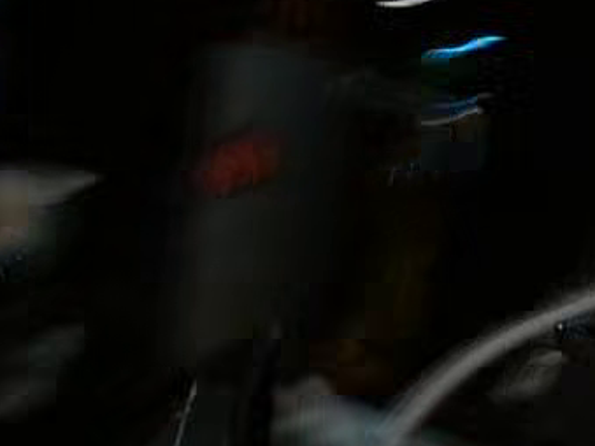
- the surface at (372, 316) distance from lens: 21.7 in
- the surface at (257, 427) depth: 3.2 in
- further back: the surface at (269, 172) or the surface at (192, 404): the surface at (269, 172)
